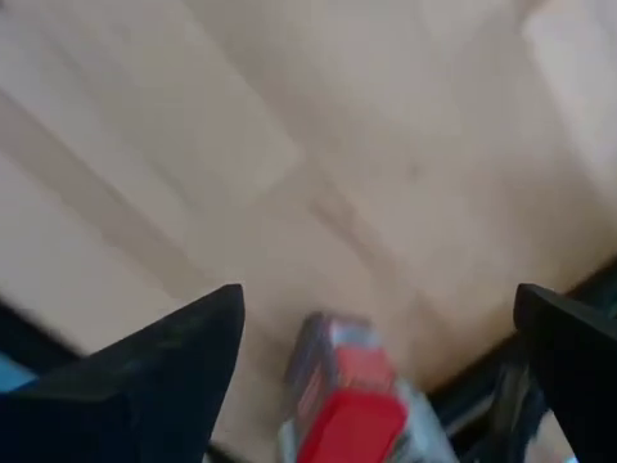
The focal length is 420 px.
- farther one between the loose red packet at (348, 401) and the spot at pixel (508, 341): the spot at pixel (508, 341)
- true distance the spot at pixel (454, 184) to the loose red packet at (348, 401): 145 mm
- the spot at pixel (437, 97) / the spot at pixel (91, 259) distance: 221 mm
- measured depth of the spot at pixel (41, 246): 246 mm
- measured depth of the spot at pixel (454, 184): 259 mm
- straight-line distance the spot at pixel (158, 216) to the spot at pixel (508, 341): 264 mm
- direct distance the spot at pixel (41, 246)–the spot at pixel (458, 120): 249 mm
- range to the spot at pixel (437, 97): 238 mm
